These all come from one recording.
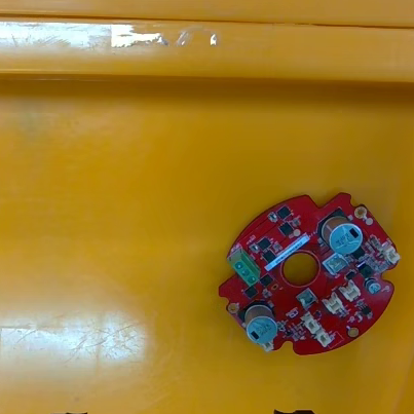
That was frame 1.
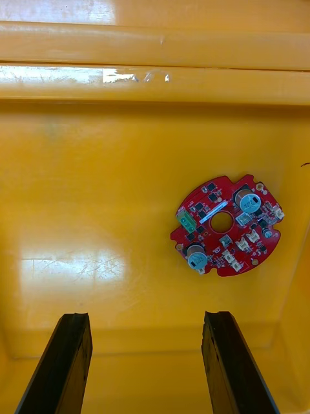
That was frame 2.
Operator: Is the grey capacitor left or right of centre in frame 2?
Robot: Right
